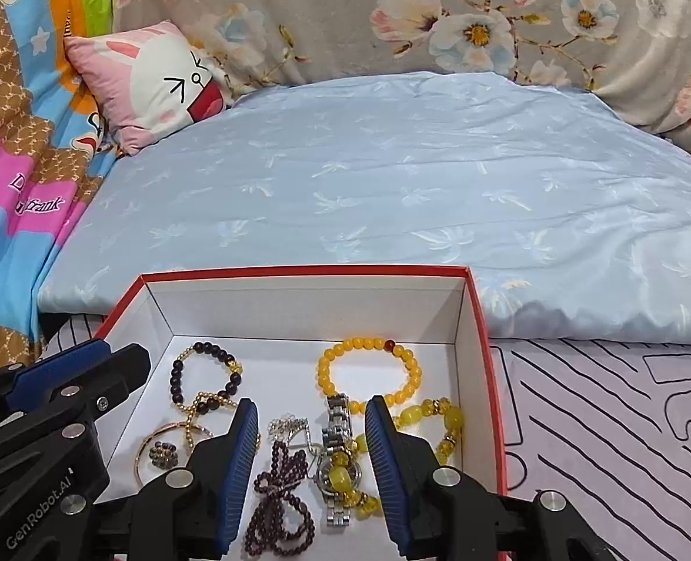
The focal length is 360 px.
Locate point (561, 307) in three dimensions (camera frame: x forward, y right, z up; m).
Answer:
(0.219, 0.150, -0.014)

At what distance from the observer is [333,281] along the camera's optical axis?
0.23 meters

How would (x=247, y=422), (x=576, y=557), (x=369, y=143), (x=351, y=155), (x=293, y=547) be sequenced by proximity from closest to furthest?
(x=576, y=557), (x=247, y=422), (x=293, y=547), (x=351, y=155), (x=369, y=143)

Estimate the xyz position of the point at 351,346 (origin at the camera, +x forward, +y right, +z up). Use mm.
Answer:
(247, 4, -45)

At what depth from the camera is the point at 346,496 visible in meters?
0.16

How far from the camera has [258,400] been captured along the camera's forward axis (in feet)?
0.72

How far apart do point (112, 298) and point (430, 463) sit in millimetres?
297

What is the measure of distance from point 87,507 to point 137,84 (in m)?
0.84

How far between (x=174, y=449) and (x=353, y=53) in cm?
94.4

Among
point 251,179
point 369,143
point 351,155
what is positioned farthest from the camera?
point 369,143

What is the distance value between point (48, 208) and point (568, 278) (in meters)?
0.61

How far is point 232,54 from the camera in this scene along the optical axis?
2.707ft

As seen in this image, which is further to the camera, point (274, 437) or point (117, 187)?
point (117, 187)

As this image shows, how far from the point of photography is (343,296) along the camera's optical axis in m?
0.23

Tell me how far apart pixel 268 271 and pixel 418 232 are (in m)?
0.13

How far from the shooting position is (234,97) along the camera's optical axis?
0.91 meters

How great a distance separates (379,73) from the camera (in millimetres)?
850

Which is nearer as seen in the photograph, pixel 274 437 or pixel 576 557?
pixel 576 557

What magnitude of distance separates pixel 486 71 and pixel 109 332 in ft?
3.23

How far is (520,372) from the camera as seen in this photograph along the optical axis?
21.7 cm

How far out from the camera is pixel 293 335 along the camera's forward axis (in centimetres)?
25.6

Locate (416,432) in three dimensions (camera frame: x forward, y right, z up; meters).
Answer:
(0.195, 0.042, -0.086)

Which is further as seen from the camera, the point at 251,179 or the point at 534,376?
the point at 251,179
